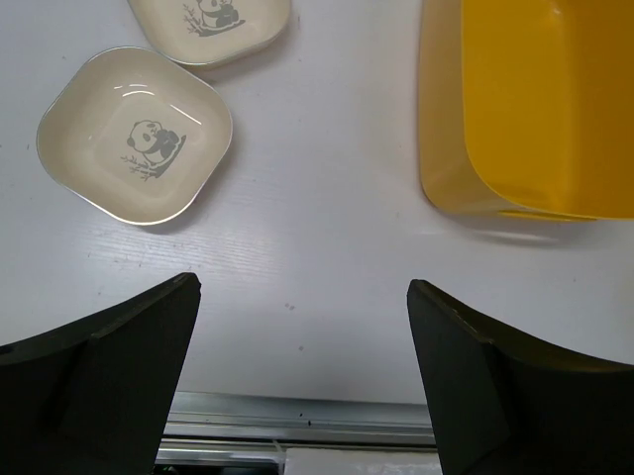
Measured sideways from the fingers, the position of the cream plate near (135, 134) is 169 mm left.
